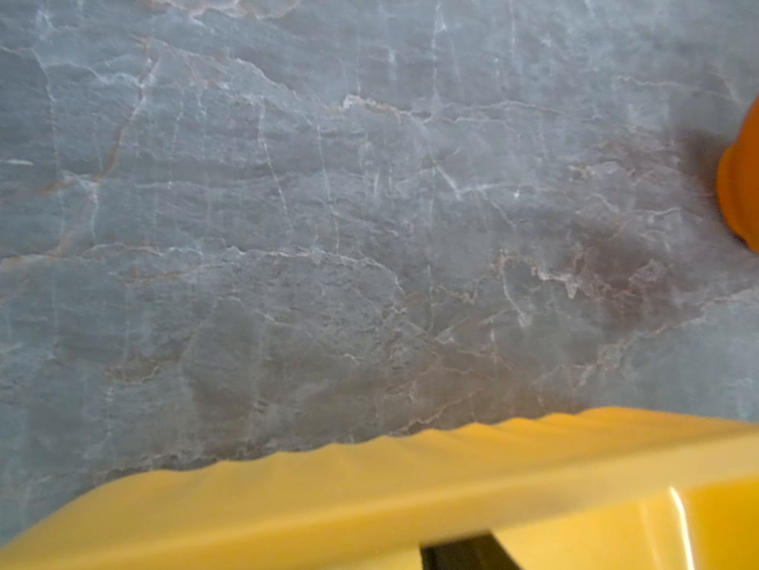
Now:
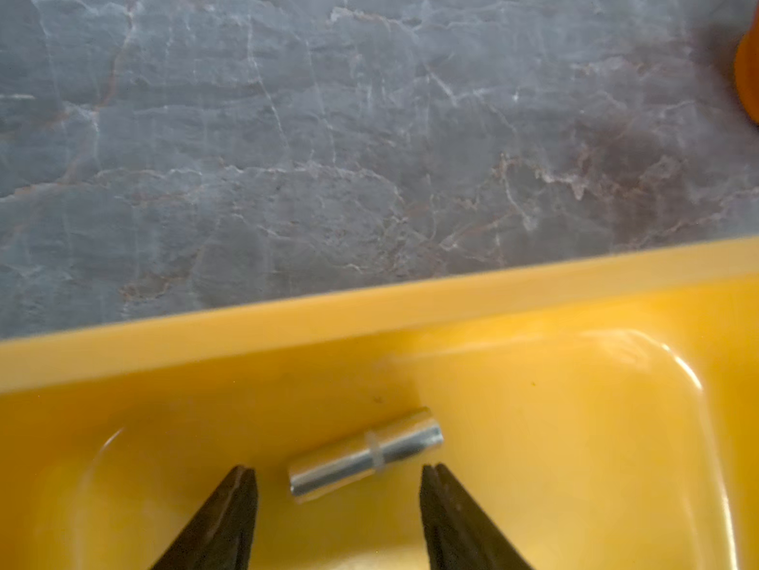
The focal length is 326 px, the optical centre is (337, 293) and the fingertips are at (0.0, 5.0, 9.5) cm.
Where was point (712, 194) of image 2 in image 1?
[694, 299]
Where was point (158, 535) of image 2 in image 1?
out of view
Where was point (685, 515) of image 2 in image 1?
out of view
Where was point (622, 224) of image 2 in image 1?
[611, 324]
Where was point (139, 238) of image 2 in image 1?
[130, 318]
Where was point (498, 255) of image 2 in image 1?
[492, 351]
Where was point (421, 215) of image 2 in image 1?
[420, 306]
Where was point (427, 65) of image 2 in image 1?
[433, 158]
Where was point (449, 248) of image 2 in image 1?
[445, 342]
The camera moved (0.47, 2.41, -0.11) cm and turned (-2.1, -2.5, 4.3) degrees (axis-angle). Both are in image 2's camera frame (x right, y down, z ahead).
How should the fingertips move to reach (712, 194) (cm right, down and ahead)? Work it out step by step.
In image 1: (694, 299)
Lens distortion: small, but non-square pixels can throw off triangulation
Depth by eye: about 13.6 cm
Right of the camera: about 15.7 cm
Down from the camera: about -3.9 cm
Offset = (right, down, depth) - fingertips = (15.7, -3.9, 13.6) - (0.0, 5.0, 9.5) = (15.7, -8.9, 4.1) cm
Would the fingertips close on that exact spot? no
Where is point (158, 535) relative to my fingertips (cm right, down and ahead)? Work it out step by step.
In image 1: out of view, so can't triangulate
Depth by eye: about 9.4 cm
Right of the camera: about -5.1 cm
Down from the camera: about 6.5 cm
Offset = (right, down, depth) - fingertips = (-5.1, 6.5, 9.4) - (0.0, 5.0, 9.5) = (-5.1, 1.5, -0.1) cm
Would the fingertips close on that exact spot? no
